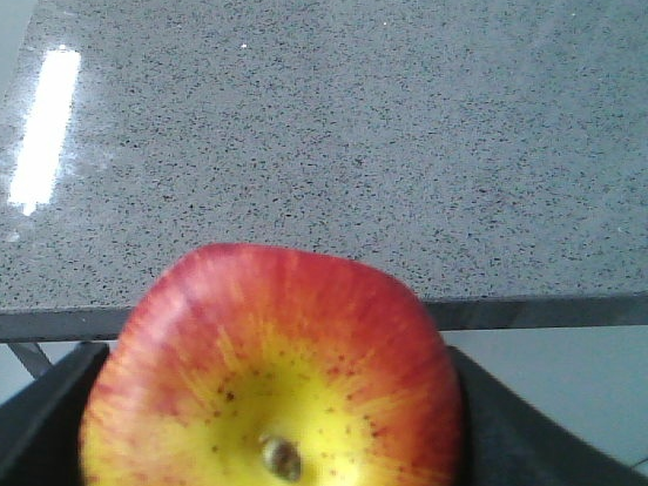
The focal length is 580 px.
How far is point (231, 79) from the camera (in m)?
0.46
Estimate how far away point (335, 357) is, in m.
0.09
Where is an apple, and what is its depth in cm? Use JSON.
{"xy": [276, 393], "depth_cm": 9.1}
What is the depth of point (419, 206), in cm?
38.5
